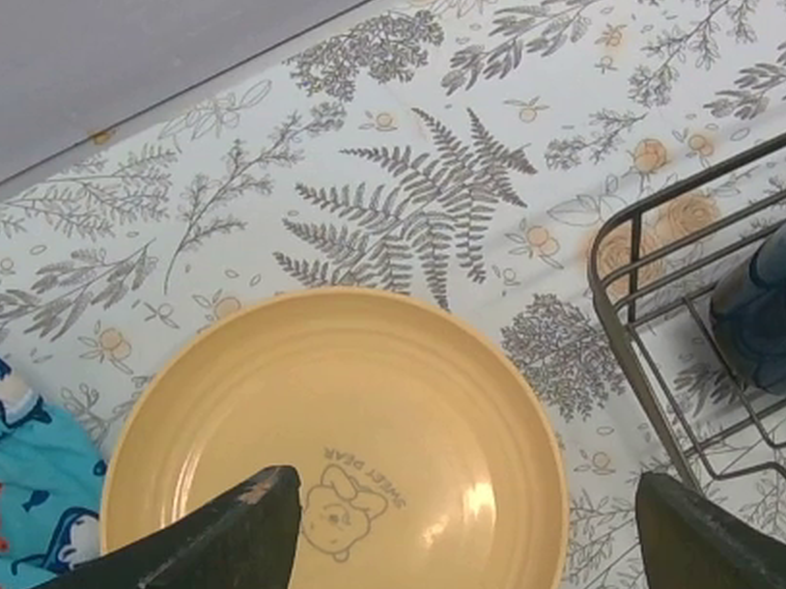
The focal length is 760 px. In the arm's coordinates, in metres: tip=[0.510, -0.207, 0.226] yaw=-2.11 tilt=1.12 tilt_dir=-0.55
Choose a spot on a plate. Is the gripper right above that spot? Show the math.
Plate: at (418, 439)
Spot straight below the gripper: (460, 542)
Gap right in the image ≈ -0.019 m
Gap up in the image ≈ 0.046 m
Image right, in the arm's axes = (cos(yaw), sin(yaw)) = (cos(-2.11), sin(-2.11)) = (-0.513, -0.858)
Image up, in the arm's axes = (-sin(yaw), cos(yaw)) = (0.858, -0.513)
Move = gap right * image right + gap up * image up = -0.019 * (-0.513, -0.858) + 0.046 * (0.858, -0.513) = (0.049, -0.007) m
Target = tip + move = (0.510, -0.207) + (0.049, -0.007) = (0.559, -0.214) m
Distance to move = sqrt(0.049^2 + (-0.007)^2) = 0.049 m
Lined up (within 0.02 m)? 0.049 >= 0.02, so no
